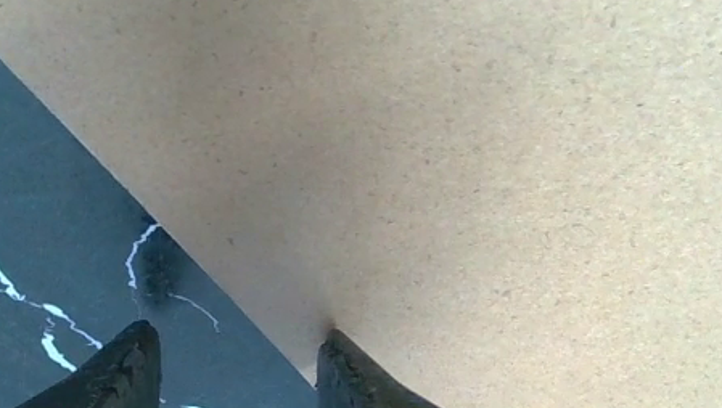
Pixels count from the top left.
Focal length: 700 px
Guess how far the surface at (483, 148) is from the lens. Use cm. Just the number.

12.4

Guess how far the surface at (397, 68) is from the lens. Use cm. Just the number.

11.4

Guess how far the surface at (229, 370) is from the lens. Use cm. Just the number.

16.0

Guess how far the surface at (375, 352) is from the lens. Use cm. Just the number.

15.6

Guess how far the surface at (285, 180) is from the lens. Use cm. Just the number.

12.5

